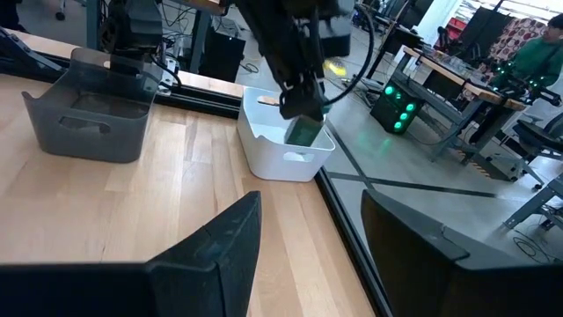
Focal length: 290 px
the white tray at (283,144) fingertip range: 34.2 cm
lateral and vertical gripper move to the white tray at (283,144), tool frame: 0.7 cm left, then 8.0 cm down
